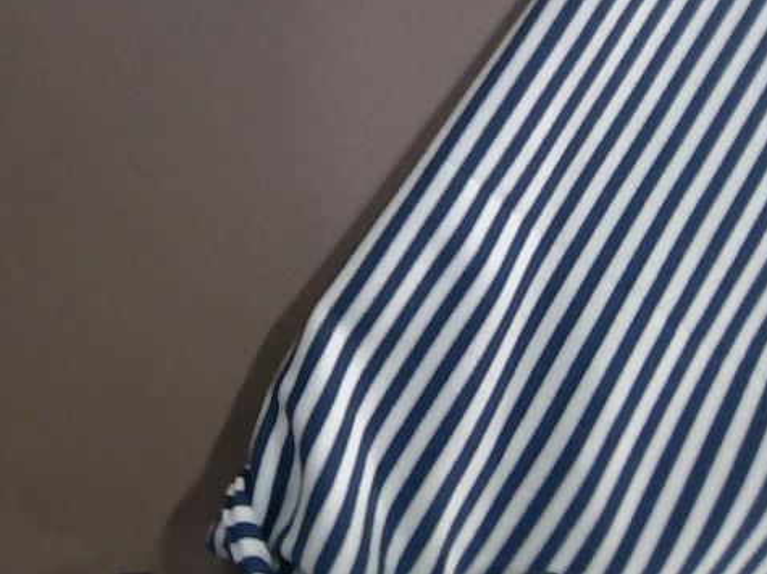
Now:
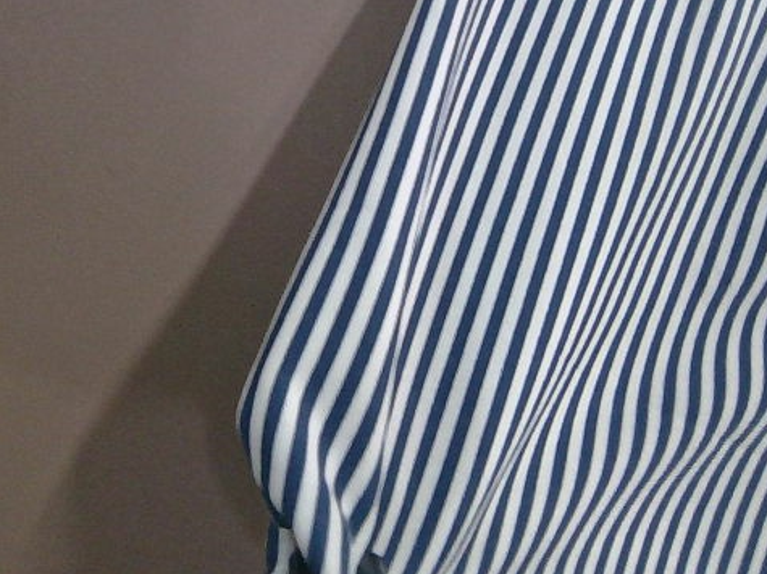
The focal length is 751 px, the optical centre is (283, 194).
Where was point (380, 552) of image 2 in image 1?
out of view
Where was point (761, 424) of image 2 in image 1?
out of view
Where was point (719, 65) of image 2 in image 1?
out of view
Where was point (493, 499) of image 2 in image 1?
out of view
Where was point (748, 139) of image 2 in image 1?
out of view
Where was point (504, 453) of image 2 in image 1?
out of view
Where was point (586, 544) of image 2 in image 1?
out of view
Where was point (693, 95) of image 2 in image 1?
out of view
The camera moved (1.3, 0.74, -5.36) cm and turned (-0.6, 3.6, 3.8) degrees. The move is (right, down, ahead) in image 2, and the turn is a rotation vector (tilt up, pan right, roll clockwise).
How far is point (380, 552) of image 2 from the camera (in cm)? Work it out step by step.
Same point in image 1: out of view, so can't triangulate
Estimated depth ≈ 20.2 cm
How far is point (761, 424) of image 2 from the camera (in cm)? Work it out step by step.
Same point in image 1: out of view, so can't triangulate
Estimated depth ≈ 22.1 cm
